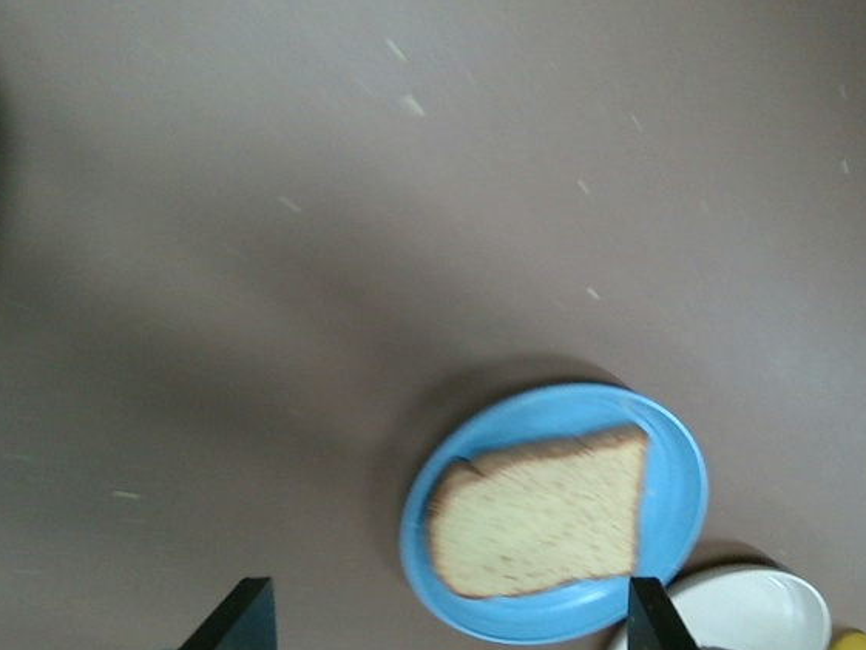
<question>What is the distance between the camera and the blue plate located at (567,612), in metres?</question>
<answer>0.427 metres</answer>
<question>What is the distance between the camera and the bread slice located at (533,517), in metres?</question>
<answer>0.374 metres</answer>
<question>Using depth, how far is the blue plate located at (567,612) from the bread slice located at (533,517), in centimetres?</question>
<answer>10.1 centimetres</answer>
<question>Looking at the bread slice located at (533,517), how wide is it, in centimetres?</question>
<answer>13.9 centimetres</answer>
